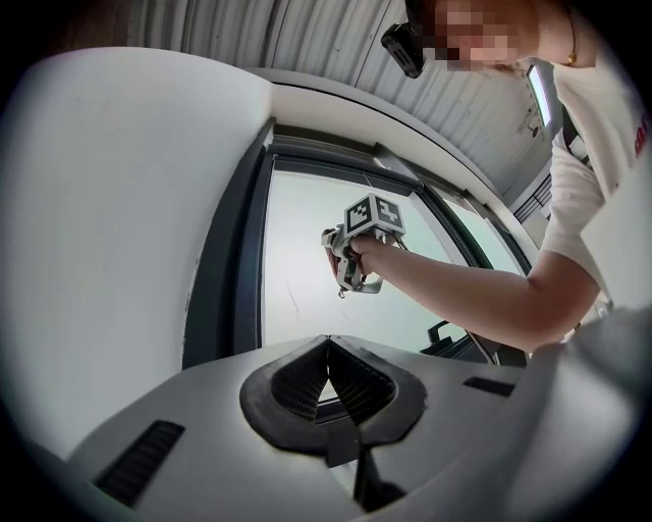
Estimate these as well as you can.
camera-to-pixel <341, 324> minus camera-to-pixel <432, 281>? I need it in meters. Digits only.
0.125

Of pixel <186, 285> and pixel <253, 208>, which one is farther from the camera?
pixel <253, 208>

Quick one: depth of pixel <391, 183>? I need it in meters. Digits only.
0.711

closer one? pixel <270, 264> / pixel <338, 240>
pixel <338, 240>

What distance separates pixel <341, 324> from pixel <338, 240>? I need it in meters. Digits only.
0.176

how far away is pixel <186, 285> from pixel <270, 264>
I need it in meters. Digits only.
0.200

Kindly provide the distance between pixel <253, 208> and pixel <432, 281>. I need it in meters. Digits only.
0.364

